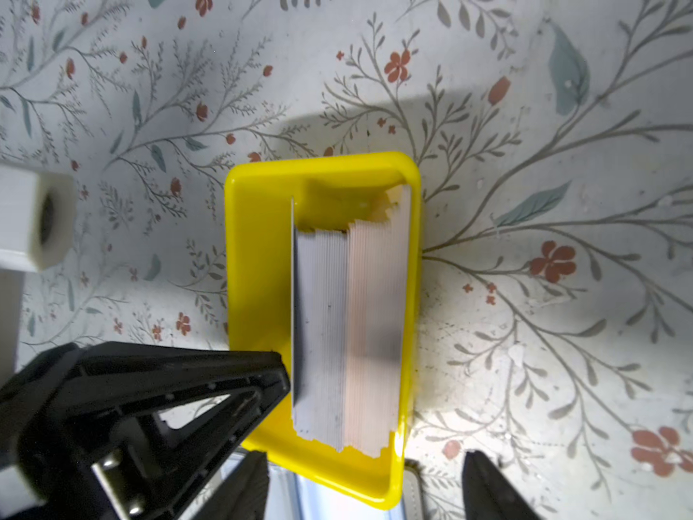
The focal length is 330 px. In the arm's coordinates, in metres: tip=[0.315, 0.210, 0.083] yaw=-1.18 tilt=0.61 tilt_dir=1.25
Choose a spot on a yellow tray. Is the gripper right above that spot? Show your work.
Yellow tray: pixel (332, 186)
Where the gripper would land: (401, 422)
Gap right in the image: about -0.037 m
Gap up in the image: about 0.086 m
Image right, in the arm's axes = (cos(yaw), sin(yaw)) = (cos(-1.18), sin(-1.18)) = (0.381, -0.925)
Image up, in the arm's axes = (-sin(yaw), cos(yaw)) = (0.925, 0.381)
Move = gap right * image right + gap up * image up = -0.037 * (0.381, -0.925) + 0.086 * (0.925, 0.381) = (0.065, 0.067) m
Goal = tip + move = (0.315, 0.210) + (0.065, 0.067) = (0.380, 0.277) m
Distance to move = sqrt(0.065^2 + 0.067^2) = 0.093 m
Lined up (within 0.02 m)? 0.093 >= 0.02, so no
